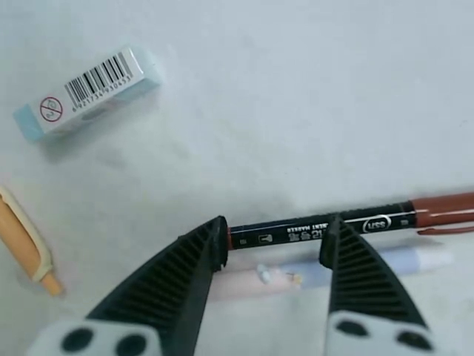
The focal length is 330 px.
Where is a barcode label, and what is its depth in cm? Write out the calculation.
Location: (106, 78)
Edges: (71, 99), (128, 66)
Apparent size = sqrt((128 - 71)^2 + (99 - 66)^2) = 66 px
Real size ≈ 2.7 cm
Depth = focal length * real size / apparent size = 330 * 2.7 / 66 = 13.5 cm
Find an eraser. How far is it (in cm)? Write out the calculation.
Location: (121, 78)
Edges: (20, 128), (152, 61)
Apparent size = sqrt((152 - 20)^2 + (128 - 61)^2) = 148 px
Real size ≈ 6.1 cm
Depth = focal length * real size / apparent size = 330 * 6.1 / 148 = 13.6 cm
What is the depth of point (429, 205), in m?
0.135
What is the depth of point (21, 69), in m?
0.153
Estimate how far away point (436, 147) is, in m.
0.137
